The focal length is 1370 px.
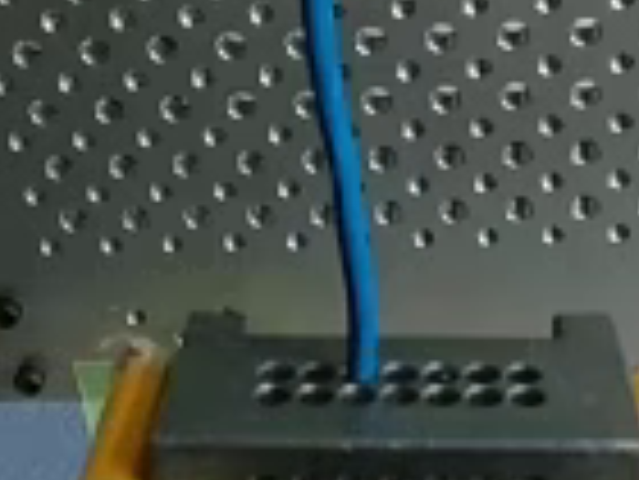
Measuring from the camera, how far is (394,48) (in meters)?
0.385

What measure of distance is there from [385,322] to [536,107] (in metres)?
0.095

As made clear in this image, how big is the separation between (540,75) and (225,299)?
0.130 metres

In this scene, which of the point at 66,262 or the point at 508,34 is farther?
the point at 66,262

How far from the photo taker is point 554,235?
0.422 metres

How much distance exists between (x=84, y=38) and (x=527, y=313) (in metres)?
0.162

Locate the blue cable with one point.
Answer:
(330, 29)

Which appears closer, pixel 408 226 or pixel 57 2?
pixel 57 2

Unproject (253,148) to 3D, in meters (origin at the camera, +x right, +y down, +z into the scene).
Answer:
(-0.020, -0.027, 0.411)

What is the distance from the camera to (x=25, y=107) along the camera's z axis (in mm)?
411

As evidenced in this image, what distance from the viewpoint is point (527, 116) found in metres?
0.393

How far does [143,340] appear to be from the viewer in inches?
18.24

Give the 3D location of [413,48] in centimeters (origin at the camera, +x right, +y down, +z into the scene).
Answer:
(2.6, -5.4, 38.4)

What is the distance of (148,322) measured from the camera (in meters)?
0.458

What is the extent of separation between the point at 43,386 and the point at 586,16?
9.01 inches

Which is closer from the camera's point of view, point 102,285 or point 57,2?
point 57,2

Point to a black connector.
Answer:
[394,409]

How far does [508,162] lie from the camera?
0.406 m

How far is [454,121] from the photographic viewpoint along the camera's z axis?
39.7 centimetres
